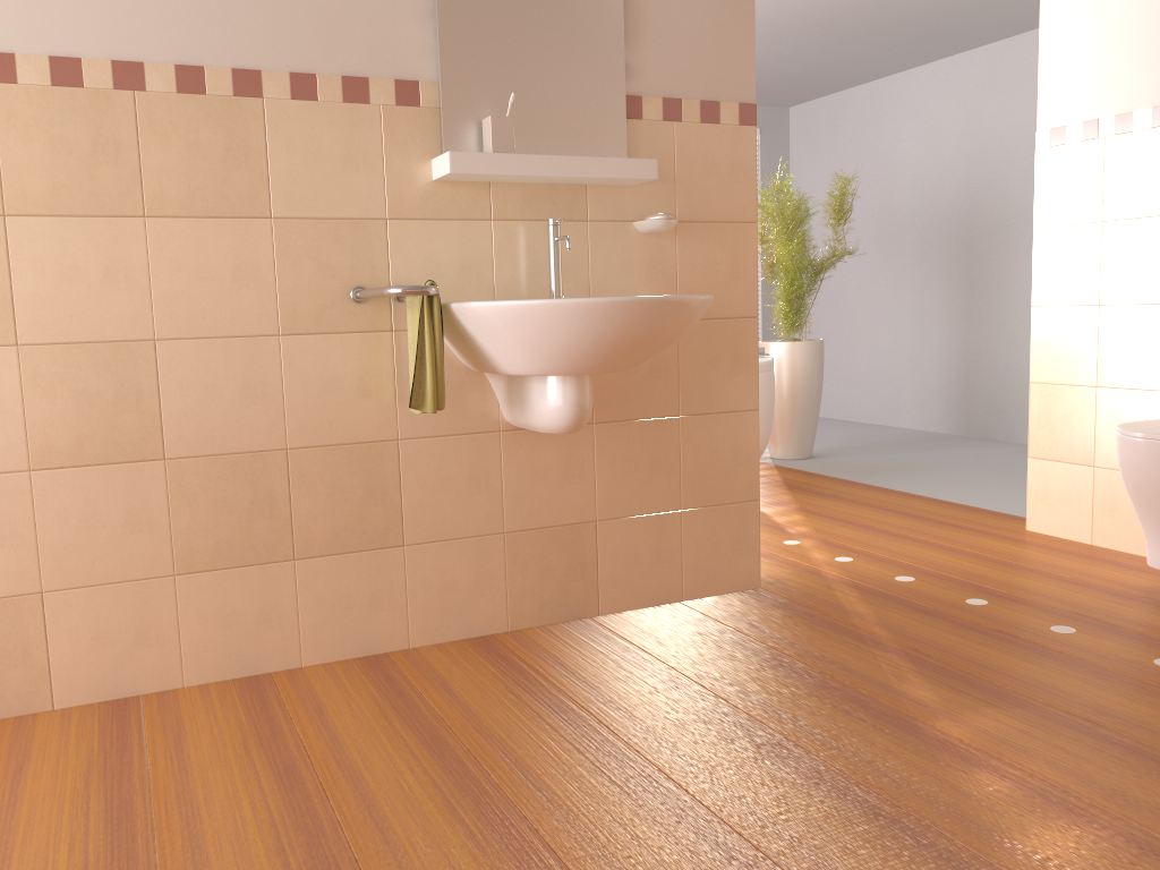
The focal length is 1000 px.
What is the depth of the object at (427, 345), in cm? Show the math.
Edge pixels: (425, 295), (428, 413)
Real size ≈ 27.1 cm
Size in the image = √((428 - 425)² + (413 - 295)²) = 118 px
Depth = focal length · real size / size in the image = 1000 · 27.1 / 118 = 229.7 cm
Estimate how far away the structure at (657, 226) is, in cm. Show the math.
Edge pixels: (633, 222), (677, 222)
Real size ≈ 11.8 cm
Size in the image = 677 - 633 = 44 px
Depth = focal length · real size / size in the image = 1000 · 11.8 / 44 = 268.2 cm
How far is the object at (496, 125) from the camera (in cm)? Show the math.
Edge pixels: (513, 92), (513, 152)
Real size ≈ 14.4 cm
Size in the image = 152 - 92 = 60 px
Depth = focal length · real size / size in the image = 1000 · 14.4 / 60 = 240.0 cm
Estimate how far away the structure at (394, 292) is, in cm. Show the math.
Edge pixels: (349, 294), (438, 292)
Real size ≈ 20.1 cm
Size in the image = √((438 - 349)² + (294 - 292)²) = 89 px
Depth = focal length · real size / size in the image = 1000 · 20.1 / 89 = 225.8 cm
